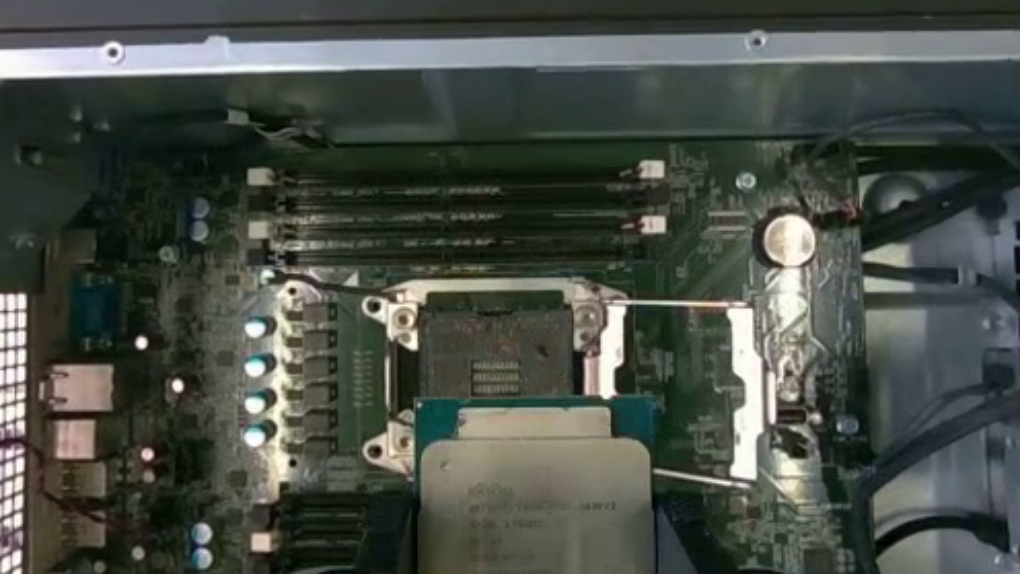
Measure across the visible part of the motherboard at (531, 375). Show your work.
Physical size ≈ 30.1 cm
Opposite edges: (48, 375), (864, 375)
Size in pixels = 864 − 48 = 816 px
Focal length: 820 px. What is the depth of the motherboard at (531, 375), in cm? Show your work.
Depth = focal length × physical size ÷ size in pixels = 820 × 30.1 ÷ 816 = 30.2 cm
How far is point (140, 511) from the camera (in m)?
0.310
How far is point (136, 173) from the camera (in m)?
0.324
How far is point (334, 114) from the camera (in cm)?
28.4
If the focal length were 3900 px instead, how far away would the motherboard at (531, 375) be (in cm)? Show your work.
Depth = focal length × physical size ÷ size in pixels = 3900 × 30.1 ÷ 816 = 143.9 cm
